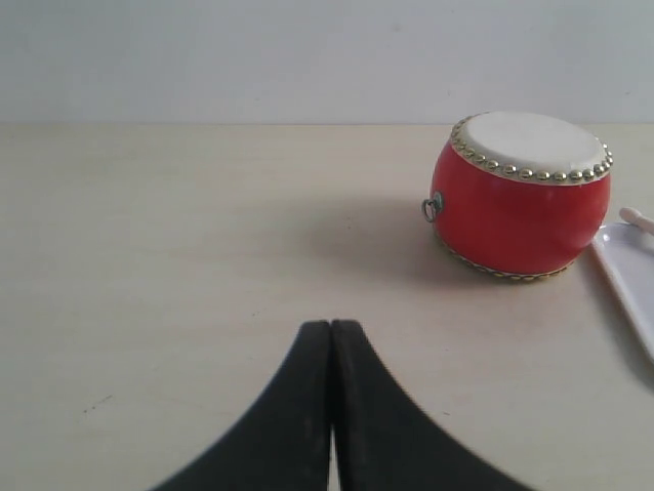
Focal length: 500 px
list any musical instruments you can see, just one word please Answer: drum
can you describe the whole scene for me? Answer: a red drum with a pale top and gold-coloured studs sits on a light wooden surface, toward the right. next to it, cut off by the right edge, is a pale tray with the end of a stick-like object over it. the dark gripper pokes in from the bottom, and most of the surface on the left is empty.
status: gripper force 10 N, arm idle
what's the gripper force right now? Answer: the gripper force is 10 N.
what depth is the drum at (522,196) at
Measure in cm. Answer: 34.8
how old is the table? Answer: can't tell from a photo
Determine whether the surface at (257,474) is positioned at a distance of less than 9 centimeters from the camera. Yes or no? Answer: Yes.
